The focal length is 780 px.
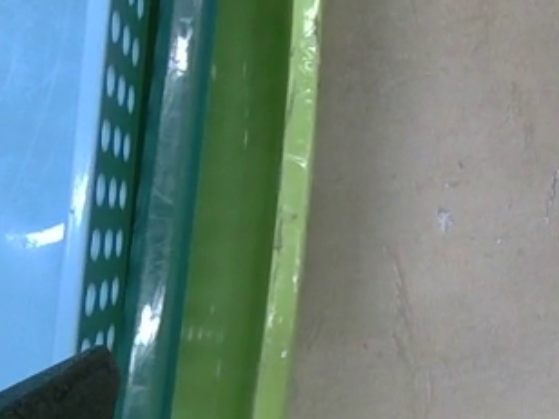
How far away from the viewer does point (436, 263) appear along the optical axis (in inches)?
11.43

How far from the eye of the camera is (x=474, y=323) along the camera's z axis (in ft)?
0.938

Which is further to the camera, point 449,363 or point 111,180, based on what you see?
point 449,363

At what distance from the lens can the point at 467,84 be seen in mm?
298

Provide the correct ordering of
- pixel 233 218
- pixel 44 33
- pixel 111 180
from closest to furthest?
pixel 111 180
pixel 233 218
pixel 44 33

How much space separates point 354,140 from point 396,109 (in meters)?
0.020

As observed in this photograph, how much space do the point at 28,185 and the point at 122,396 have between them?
0.333ft

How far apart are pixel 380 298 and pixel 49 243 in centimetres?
11.7

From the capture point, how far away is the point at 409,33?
0.995 ft

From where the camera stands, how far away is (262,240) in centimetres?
22.2

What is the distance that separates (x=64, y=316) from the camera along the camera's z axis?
187mm

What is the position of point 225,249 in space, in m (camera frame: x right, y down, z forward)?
(-0.014, 0.012, 0.229)

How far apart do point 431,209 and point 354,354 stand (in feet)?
0.203

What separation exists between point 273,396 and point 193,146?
0.070 m

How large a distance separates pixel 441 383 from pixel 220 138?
127 mm

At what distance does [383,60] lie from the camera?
0.994 feet

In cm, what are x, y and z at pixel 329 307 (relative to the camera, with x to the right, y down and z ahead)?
(2.0, 3.7, 29.3)

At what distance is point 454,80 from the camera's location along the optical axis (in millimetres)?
299

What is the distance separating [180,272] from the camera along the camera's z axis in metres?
0.204

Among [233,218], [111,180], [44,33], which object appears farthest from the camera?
[44,33]

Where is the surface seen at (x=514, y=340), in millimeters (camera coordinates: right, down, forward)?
(89, 49, 283)

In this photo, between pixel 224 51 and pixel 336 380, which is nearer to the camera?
pixel 224 51
